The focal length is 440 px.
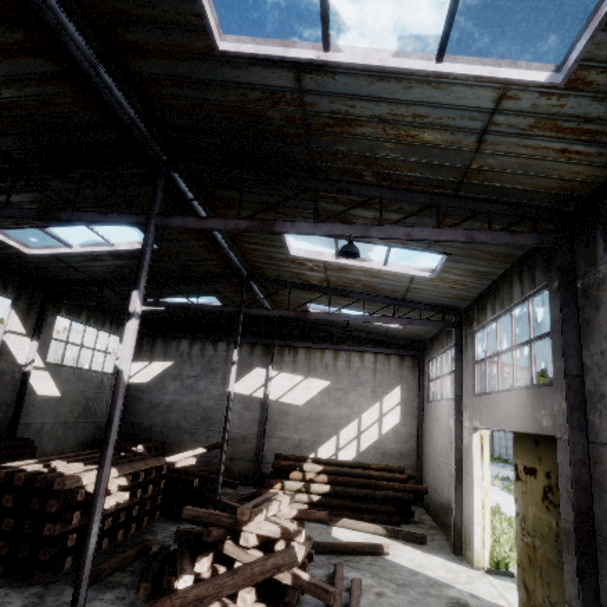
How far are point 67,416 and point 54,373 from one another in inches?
90.7

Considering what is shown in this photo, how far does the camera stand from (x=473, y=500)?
13.3 metres

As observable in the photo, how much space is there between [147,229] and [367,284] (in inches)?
330

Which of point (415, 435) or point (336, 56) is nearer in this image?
point (336, 56)

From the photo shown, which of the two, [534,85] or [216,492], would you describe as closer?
[534,85]

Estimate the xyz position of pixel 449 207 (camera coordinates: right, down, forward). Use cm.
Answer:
(277, -184, 835)

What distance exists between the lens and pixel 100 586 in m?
9.50

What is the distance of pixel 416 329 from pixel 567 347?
12963 mm

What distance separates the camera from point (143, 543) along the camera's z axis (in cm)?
1166

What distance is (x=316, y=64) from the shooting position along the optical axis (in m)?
5.82

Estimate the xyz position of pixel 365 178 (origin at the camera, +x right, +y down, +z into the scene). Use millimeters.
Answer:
(1179, -2415, 8405)

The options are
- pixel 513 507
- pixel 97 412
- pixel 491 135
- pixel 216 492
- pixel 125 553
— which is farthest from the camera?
pixel 513 507

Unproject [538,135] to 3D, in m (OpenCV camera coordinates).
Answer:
(3.39, -2.44, 6.32)

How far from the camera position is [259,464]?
74.1 ft

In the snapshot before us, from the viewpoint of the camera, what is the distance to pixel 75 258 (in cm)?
1502

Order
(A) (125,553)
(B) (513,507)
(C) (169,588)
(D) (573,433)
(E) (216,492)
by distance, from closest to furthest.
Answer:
(D) (573,433)
(C) (169,588)
(A) (125,553)
(E) (216,492)
(B) (513,507)

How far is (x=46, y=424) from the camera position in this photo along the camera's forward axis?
723 inches

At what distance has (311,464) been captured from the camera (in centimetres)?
1854

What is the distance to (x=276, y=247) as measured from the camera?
13273 millimetres

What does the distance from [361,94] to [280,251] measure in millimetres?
7629

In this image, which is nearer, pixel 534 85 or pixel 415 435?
pixel 534 85

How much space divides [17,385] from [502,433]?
57.7 metres

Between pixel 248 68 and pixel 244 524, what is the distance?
330 inches
